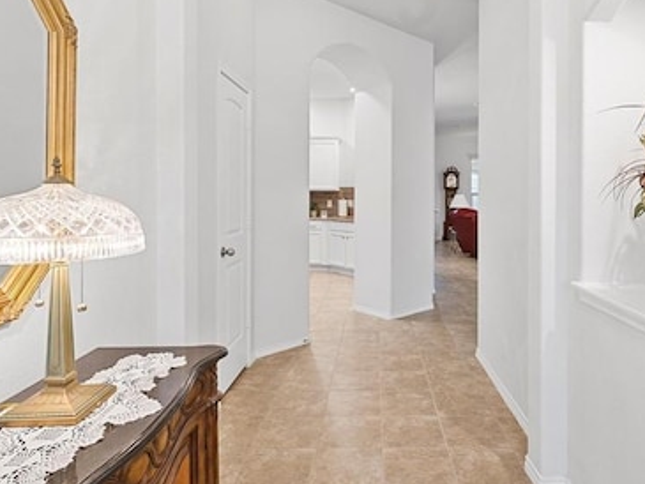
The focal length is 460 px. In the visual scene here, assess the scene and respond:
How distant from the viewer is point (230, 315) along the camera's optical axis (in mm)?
3466

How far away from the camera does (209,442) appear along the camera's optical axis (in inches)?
63.3

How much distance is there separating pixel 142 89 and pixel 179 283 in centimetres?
92

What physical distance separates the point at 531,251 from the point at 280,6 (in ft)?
9.90

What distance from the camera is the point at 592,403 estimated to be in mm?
1833

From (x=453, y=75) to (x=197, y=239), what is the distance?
213 inches

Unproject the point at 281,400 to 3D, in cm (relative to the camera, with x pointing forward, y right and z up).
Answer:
(322, -24, -103)

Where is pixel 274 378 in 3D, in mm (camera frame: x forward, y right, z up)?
(3576, -321, -987)

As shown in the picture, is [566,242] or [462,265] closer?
[566,242]

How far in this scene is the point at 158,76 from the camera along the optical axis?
87.2 inches

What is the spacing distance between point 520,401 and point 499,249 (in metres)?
1.01

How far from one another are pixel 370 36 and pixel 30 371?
412cm

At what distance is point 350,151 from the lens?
8.45 metres

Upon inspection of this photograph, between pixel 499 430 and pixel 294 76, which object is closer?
pixel 499 430

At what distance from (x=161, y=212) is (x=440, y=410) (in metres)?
2.05

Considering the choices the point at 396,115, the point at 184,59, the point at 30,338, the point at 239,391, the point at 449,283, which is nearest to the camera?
the point at 30,338

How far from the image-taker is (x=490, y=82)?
326cm

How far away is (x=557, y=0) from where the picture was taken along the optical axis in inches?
75.1

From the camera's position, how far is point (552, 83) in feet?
6.48

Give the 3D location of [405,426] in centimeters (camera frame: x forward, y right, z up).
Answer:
(279, 51, -107)

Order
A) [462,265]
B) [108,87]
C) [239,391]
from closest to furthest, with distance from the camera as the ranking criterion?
[108,87]
[239,391]
[462,265]

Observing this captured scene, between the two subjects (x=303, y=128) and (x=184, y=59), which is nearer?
(x=184, y=59)

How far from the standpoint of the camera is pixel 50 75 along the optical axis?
1.53 meters
